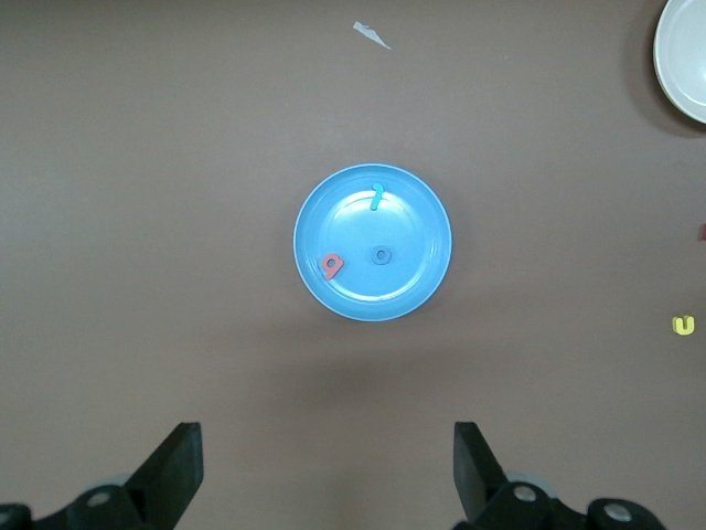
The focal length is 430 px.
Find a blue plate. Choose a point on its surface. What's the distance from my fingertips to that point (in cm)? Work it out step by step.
Where the fingertips would meet: pixel (329, 431), depth ≈ 16.4 cm
Blue plate: pixel (371, 229), depth ≈ 55.2 cm
Forward = object depth - fingertip depth = 55.2 - 16.4 = 38.8 cm
Right of the fingertips ≈ 2.9 cm
Down from the fingertips ≈ -11.5 cm
Straight-line distance = sqrt(forward^2 + right^2 + down^2) = sqrt(38.8^2 + 2.9^2 + (-11.5)^2) = 40.6 cm
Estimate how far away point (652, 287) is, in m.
0.558
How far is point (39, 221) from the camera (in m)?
0.566
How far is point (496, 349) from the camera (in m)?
0.573
